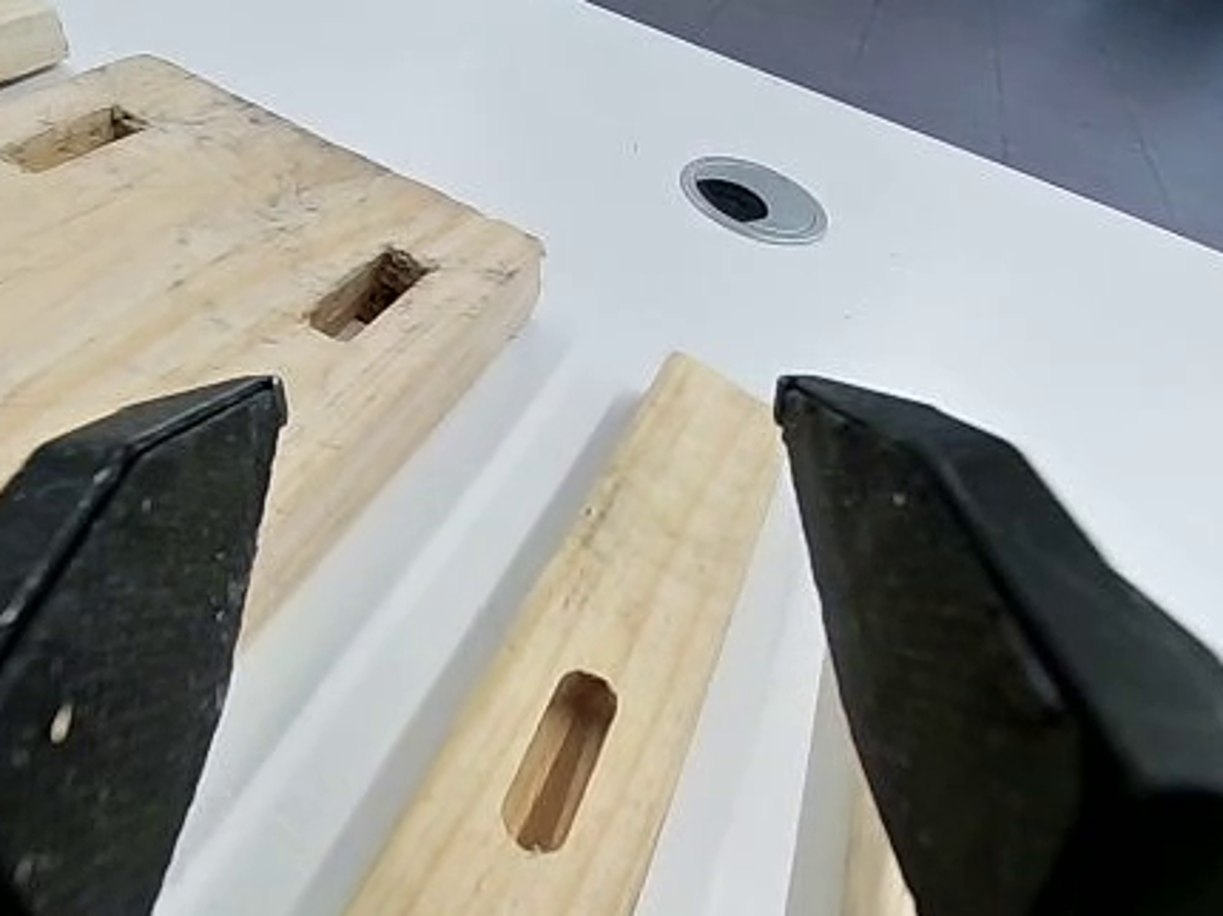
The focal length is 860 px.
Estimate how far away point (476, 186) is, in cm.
29.7
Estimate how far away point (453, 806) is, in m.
0.130
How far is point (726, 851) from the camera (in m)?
0.154
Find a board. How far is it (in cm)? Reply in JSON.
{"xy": [513, 863], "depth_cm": 12.6}
